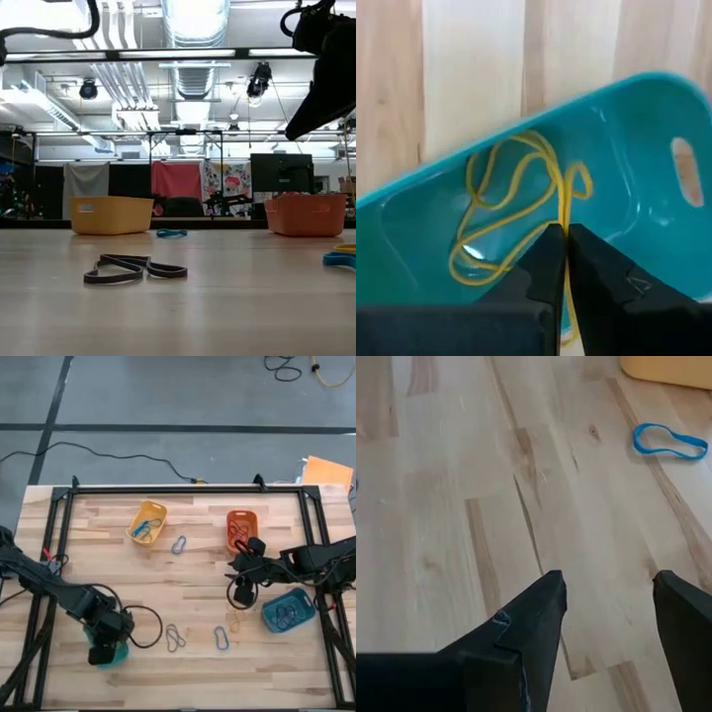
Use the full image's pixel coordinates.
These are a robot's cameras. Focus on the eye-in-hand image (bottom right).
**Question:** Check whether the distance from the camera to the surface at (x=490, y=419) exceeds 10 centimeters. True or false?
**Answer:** True.

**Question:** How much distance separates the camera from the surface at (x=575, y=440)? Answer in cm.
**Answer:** 29.6

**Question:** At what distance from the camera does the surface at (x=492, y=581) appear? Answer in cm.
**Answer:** 24.2

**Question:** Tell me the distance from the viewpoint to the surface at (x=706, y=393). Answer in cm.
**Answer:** 31.8

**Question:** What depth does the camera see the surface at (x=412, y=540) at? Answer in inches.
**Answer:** 10.2

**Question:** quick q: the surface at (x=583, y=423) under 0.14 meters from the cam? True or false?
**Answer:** False.

